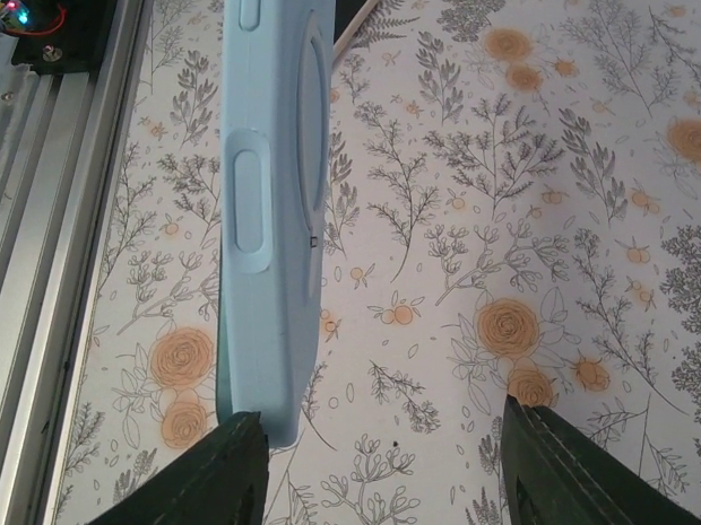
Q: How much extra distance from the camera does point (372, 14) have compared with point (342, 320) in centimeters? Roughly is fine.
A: About 13 cm
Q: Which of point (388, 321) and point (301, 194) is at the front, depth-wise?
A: Point (301, 194)
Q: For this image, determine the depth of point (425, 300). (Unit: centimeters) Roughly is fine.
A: About 31 cm
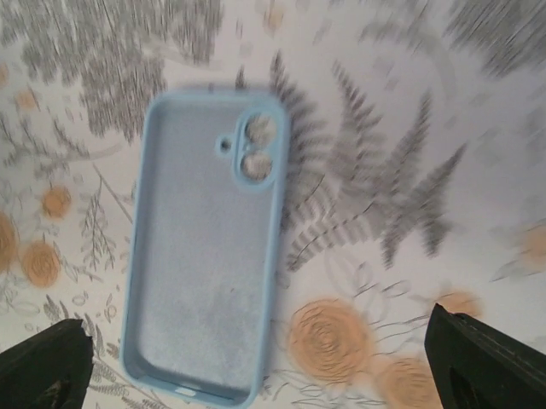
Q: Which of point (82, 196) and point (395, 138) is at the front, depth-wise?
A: Point (395, 138)
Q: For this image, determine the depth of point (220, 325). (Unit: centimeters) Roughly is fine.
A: About 19 cm
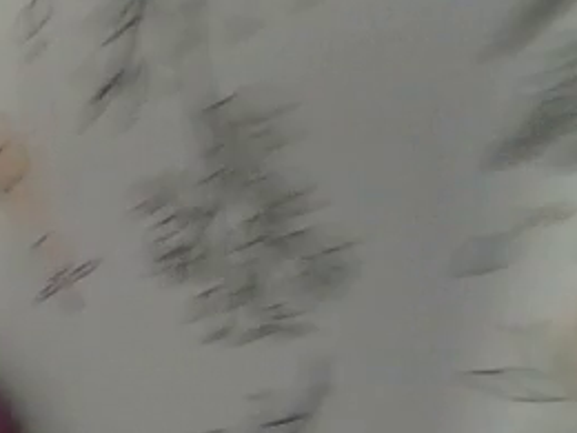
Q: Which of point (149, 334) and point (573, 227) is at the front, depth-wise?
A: Point (573, 227)
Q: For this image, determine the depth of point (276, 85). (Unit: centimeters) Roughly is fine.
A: About 10 cm
